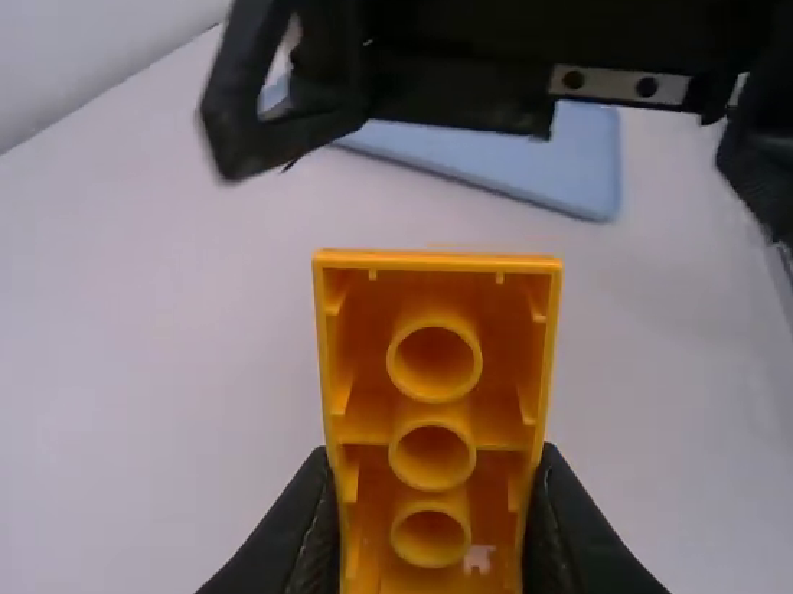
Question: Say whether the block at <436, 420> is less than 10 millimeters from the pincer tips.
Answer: no

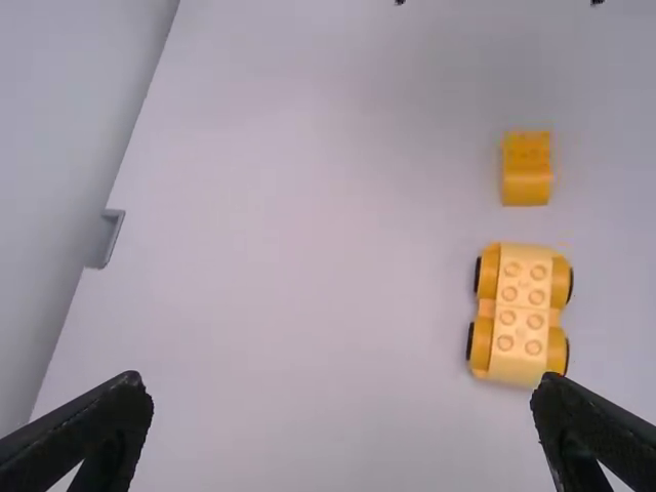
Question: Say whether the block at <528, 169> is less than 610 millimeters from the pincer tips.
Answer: yes

